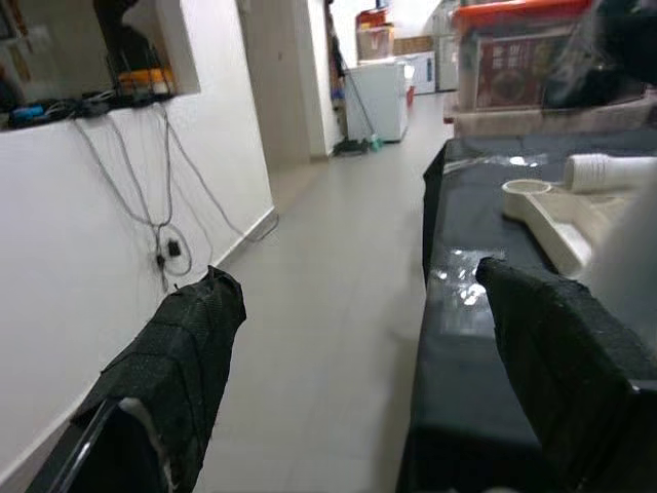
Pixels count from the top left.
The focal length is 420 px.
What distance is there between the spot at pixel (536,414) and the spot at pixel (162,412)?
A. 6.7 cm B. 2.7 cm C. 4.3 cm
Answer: A.
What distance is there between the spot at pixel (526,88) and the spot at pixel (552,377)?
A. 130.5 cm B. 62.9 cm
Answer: A.
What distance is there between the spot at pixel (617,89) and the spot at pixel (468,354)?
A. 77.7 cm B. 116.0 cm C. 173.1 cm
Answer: B.
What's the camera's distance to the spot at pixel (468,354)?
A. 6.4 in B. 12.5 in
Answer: B.
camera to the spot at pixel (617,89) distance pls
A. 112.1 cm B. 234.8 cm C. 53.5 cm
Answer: A.
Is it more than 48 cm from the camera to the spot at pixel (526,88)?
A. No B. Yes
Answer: B.
